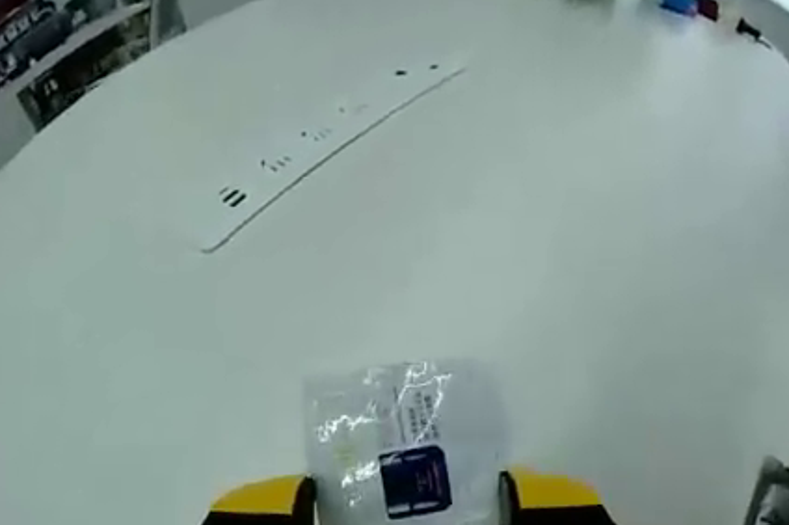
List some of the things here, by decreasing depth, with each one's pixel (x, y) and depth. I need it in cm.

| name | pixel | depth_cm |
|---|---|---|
| white plastic strip | [226, 203] | 24.4 |
| blue object | [415, 483] | 11.1 |

